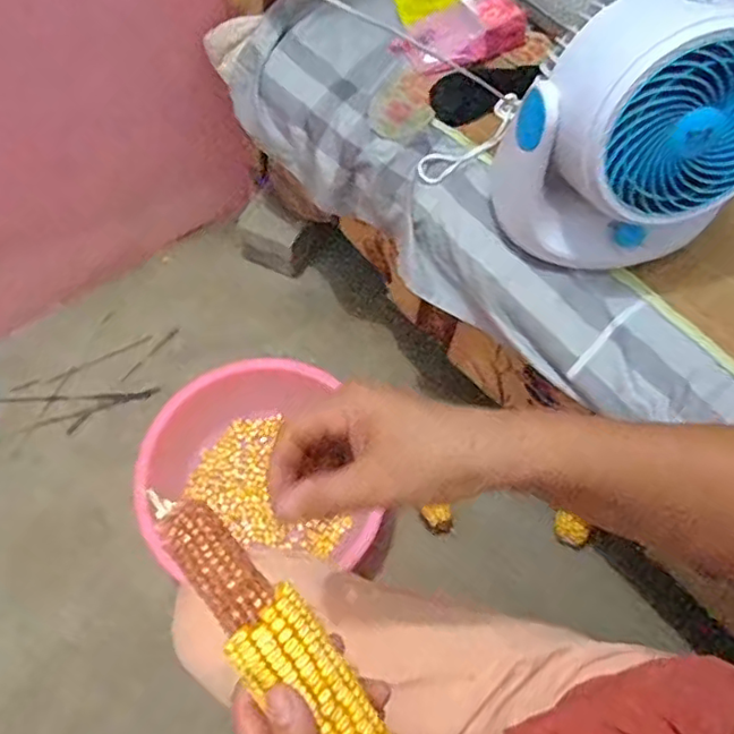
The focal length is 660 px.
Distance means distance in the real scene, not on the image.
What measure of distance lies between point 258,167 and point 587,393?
641mm

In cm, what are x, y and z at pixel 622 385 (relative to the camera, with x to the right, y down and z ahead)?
(24.8, 1.6, 67.8)

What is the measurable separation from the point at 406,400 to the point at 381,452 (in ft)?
0.101

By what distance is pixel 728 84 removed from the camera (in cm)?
54.7

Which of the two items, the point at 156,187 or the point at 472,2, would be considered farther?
the point at 156,187

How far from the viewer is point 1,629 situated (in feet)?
2.891

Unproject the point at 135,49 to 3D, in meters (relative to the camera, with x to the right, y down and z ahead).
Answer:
(-0.317, -0.434, 0.840)

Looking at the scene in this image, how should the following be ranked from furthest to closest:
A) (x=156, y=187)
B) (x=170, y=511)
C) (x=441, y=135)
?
(x=156, y=187) → (x=441, y=135) → (x=170, y=511)

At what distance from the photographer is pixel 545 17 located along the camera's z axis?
87.1 centimetres

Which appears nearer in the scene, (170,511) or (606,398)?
(170,511)

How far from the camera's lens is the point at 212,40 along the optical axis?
0.859 m

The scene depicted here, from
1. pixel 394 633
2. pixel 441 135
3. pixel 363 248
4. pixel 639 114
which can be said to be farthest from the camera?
pixel 363 248

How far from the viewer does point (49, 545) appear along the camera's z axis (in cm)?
93.1

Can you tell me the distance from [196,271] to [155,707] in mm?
661

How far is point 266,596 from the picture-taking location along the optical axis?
0.354 meters

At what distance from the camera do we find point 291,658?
0.338m

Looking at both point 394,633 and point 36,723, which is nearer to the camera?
point 394,633

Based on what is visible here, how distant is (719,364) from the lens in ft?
2.290

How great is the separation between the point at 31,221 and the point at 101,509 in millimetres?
469

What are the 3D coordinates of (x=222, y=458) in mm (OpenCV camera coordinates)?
(-218, 134, 976)

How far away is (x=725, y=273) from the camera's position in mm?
736

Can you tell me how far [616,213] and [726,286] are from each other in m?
0.189

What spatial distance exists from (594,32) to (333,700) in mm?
556
